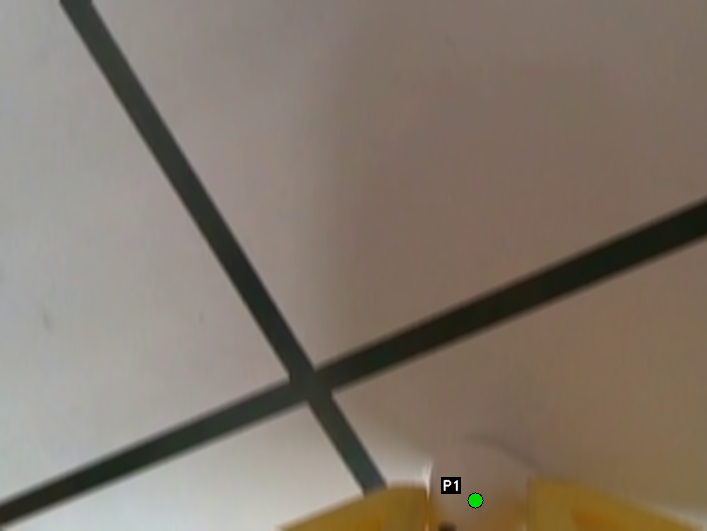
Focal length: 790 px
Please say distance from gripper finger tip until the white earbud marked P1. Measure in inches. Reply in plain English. I estimate 0.1 inches.
